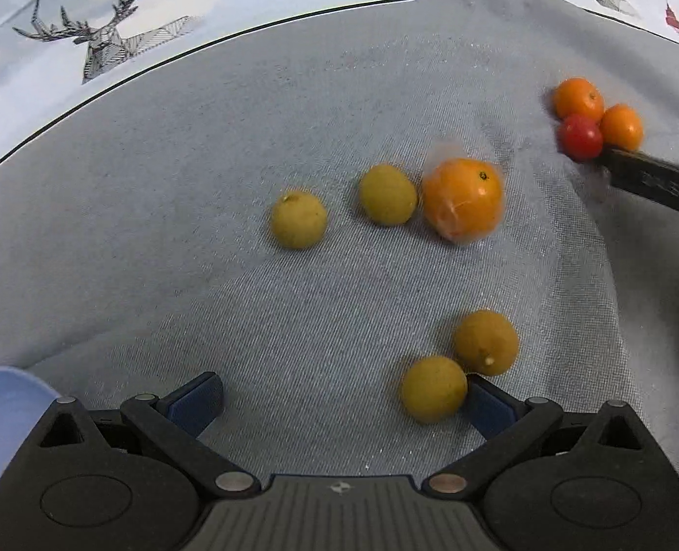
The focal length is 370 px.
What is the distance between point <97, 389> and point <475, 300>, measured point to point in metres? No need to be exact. 0.18 m
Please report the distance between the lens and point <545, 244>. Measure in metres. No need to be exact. 0.16 m
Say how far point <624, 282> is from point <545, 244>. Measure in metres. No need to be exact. 0.05 m
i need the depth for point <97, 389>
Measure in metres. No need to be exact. 0.14 m
